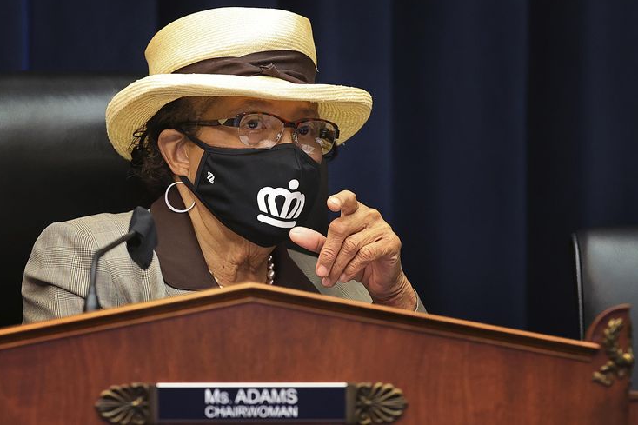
Input: So how far away from us is the eyeglasses @ (274, 129) in this picture? Tell me briefly.
Output: I'd estimate 1.82 metres.
Input: Depth reading at the straw hat @ (234, 70)? Tell me briefly.
Output: 1.81 metres, roughly.
